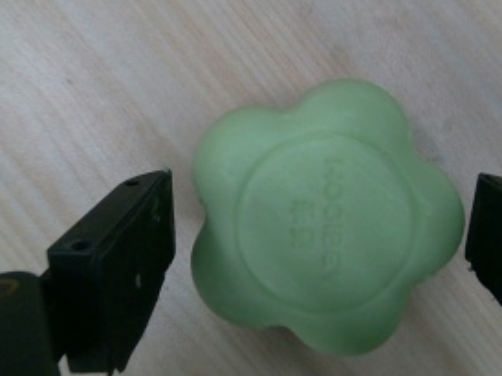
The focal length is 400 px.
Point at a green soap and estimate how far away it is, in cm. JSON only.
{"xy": [332, 228], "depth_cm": 8.5}
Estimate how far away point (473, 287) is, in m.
0.123
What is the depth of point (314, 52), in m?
0.119
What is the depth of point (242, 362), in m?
0.122
